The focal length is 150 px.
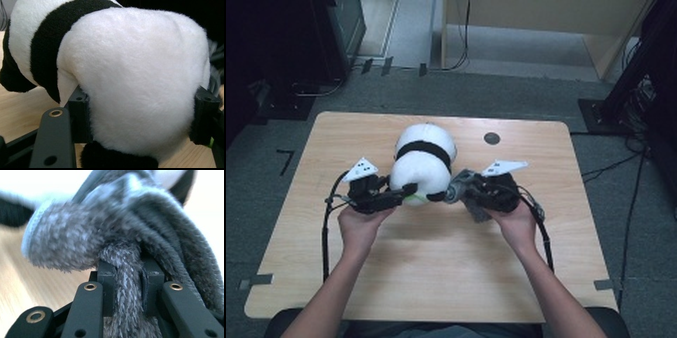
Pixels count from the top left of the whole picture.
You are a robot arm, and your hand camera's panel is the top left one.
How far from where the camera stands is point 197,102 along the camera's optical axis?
7.4 cm

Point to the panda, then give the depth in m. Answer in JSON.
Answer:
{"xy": [136, 87], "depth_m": 0.072}

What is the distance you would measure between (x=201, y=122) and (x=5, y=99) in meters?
0.246

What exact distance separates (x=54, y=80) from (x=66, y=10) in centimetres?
5.0

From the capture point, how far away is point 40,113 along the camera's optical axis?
22.1cm

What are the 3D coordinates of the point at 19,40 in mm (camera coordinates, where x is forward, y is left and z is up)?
(105, 62, 29)

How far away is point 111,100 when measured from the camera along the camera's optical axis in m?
0.076

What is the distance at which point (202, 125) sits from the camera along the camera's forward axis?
0.241 ft

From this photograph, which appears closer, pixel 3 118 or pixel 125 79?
pixel 125 79

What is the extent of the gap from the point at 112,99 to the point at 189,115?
0.041 meters

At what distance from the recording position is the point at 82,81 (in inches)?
3.21

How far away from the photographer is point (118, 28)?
0.252ft

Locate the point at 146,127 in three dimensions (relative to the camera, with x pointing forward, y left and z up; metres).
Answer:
(0.073, -0.017, -0.021)

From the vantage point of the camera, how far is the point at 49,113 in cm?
7.3

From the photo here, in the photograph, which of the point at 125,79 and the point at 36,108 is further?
the point at 36,108

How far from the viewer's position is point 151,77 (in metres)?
0.073

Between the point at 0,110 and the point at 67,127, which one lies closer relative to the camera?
the point at 67,127

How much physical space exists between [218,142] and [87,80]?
7.0cm
